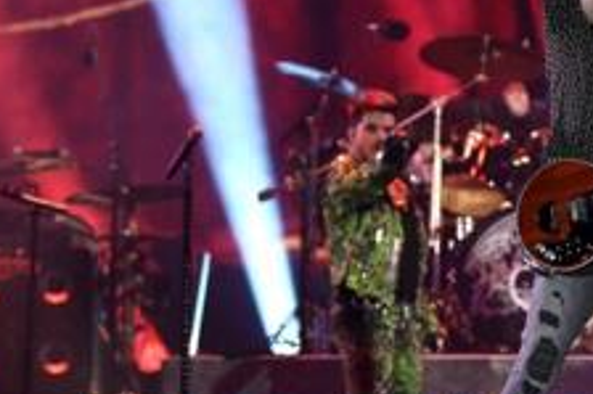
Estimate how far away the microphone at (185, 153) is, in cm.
1601.6
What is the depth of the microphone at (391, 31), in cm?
2118.0
